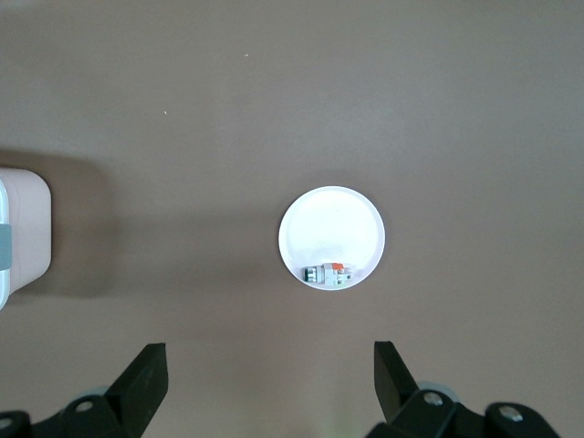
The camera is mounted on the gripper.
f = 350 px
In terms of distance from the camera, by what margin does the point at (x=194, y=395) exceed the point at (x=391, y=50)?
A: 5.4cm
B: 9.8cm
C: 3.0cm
B
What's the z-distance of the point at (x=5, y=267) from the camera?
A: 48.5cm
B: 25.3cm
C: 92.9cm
A
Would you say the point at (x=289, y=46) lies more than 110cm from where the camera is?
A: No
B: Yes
A
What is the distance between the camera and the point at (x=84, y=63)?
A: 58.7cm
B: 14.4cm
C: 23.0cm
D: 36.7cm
A
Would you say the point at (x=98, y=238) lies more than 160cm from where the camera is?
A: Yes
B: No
B
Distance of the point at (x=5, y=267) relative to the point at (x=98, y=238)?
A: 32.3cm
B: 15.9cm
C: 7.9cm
B
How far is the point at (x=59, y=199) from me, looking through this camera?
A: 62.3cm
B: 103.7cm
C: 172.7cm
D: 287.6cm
A
